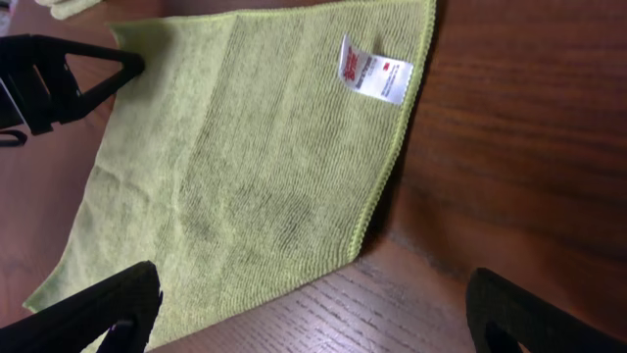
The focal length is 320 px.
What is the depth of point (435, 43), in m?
0.15
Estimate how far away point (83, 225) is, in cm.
31.5
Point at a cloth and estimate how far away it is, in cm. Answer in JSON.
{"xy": [249, 151], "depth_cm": 20.1}
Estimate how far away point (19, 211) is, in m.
0.43
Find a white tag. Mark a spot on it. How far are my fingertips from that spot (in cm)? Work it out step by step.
Where the fingertips would meet: pixel (309, 291), depth ≈ 9.5 cm
White tag: pixel (375, 75), depth ≈ 15.7 cm
Forward = object depth − fingertip depth = 15.7 − 9.5 = 6.2 cm
Right of the fingertips ≈ 3.2 cm
Down from the fingertips ≈ -8.4 cm
Straight-line distance = √(forward² + right² + down²) = √(6.2² + 3.2² + (-8.4)²) = 10.9 cm
